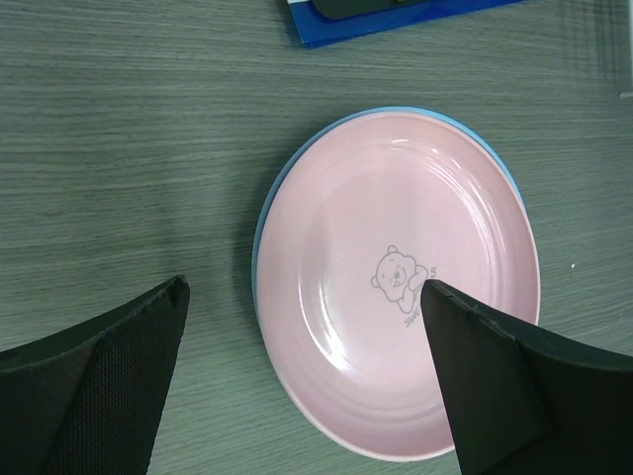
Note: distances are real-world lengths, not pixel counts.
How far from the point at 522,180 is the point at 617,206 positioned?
12.0 centimetres

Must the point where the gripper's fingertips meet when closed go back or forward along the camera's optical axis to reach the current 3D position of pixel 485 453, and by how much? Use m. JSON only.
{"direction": "back", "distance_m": 0.050}

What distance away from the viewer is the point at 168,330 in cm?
12.8

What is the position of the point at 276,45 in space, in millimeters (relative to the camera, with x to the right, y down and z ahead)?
(-25, -116, 231)

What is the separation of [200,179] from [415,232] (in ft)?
0.44

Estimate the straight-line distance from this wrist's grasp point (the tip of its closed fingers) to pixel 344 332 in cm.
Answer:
8.8

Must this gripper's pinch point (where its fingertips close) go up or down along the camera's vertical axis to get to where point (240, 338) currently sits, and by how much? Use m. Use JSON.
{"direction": "down", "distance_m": 0.039}

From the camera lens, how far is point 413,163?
0.806 ft

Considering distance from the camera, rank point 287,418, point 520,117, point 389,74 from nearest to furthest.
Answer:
point 287,418, point 389,74, point 520,117

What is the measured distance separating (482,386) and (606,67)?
1.237 ft

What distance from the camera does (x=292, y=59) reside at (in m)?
0.23

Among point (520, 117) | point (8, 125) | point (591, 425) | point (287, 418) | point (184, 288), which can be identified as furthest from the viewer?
point (520, 117)

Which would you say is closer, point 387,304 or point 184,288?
point 184,288

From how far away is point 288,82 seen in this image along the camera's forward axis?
0.23 metres

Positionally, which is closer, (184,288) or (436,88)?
(184,288)

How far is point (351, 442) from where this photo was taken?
0.643 feet

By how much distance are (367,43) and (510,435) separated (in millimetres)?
241

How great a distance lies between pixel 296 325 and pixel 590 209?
0.29 meters

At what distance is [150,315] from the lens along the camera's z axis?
0.11m

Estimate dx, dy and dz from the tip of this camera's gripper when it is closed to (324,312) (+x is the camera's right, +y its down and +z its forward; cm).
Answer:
(0.8, 2.3, 7.3)

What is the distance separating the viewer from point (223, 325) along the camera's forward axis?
0.22m

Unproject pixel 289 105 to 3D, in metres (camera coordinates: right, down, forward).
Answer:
(-0.017, -0.081, 0.234)

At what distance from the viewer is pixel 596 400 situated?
0.199 ft

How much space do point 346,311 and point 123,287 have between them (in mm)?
122

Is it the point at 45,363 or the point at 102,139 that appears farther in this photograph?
the point at 102,139

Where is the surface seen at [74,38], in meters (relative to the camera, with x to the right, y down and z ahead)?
(-0.122, -0.101, 0.192)

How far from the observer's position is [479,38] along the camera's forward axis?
0.29 metres
